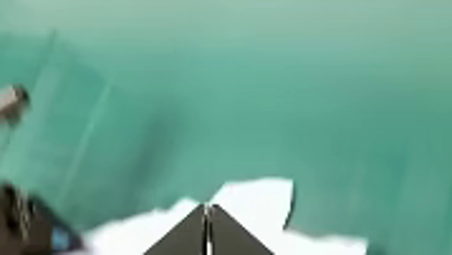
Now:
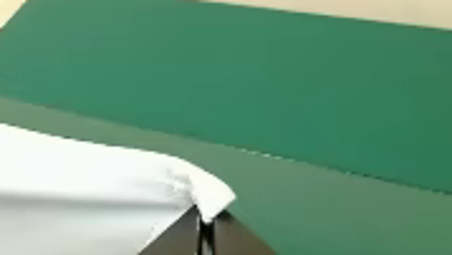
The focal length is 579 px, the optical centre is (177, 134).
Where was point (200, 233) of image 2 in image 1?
on the gripper
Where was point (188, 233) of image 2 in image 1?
on the gripper
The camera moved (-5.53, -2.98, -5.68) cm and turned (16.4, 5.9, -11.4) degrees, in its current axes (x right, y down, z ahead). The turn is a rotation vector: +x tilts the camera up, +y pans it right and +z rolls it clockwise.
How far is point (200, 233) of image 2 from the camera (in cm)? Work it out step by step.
In image 1: it moves with the camera, so can't triangulate
Depth by eye ≈ 14.5 cm
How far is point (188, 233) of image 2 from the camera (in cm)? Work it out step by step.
In image 1: it moves with the camera, so can't triangulate
Depth by eye ≈ 14.4 cm
